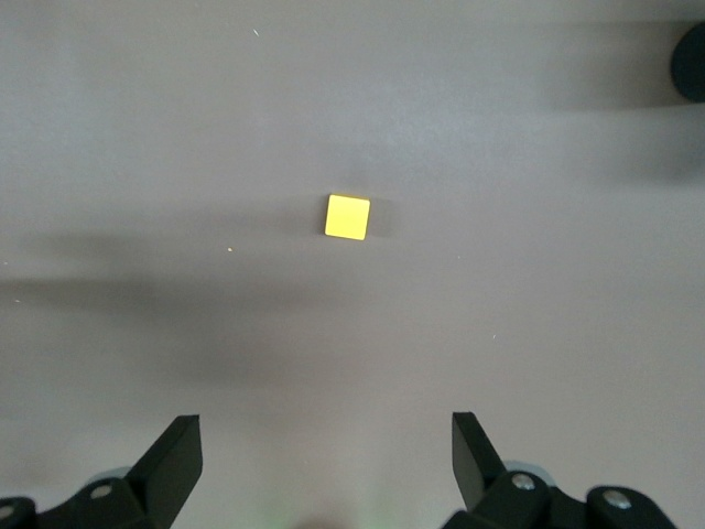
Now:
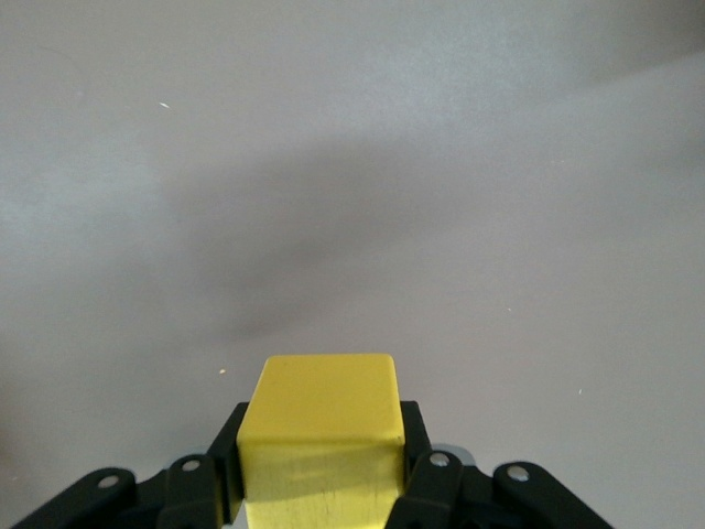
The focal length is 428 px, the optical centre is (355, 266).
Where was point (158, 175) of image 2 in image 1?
[234, 82]
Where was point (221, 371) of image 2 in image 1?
[229, 250]
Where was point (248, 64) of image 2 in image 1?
[328, 23]
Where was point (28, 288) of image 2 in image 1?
[95, 140]
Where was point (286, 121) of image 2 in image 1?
[342, 72]
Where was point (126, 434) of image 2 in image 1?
[130, 287]
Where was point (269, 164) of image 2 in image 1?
[320, 99]
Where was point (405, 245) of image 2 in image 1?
[400, 187]
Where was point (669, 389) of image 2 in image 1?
[558, 350]
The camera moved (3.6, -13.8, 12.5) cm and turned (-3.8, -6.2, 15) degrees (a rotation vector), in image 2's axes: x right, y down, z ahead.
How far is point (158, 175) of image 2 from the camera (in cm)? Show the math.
In image 1: (234, 82)
Lens distortion: small
With the camera's turn undone = (234, 82) rotated by (3.8, 6.2, -15) degrees = (233, 86)
Shift in y = 86 - 175 = -89 px
Pixels from centre = 86 - 266 = -180 px
Depth = (focal length · move down - pixels from centre · move ahead) / shift = (428 · (-13.8) - (-180) · 12.5) / (-89) = (-5906.4 - (-2250)) / (-89) = -3656.4 / (-89) = 41.1 cm
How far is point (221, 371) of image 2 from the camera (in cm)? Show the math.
In image 1: (229, 250)
Lens distortion: small
With the camera's turn undone = (229, 250) rotated by (3.8, 6.2, -15) degrees = (274, 249)
Shift in y = 249 - 371 = -122 px
Pixels from centre = 249 - 266 = -17 px
Depth = (focal length · move down - pixels from centre · move ahead) / shift = (428 · (-13.8) - (-17) · 12.5) / (-122) = (-5906.4 - (-212.5)) / (-122) = -5693.9 / (-122) = 46.7 cm
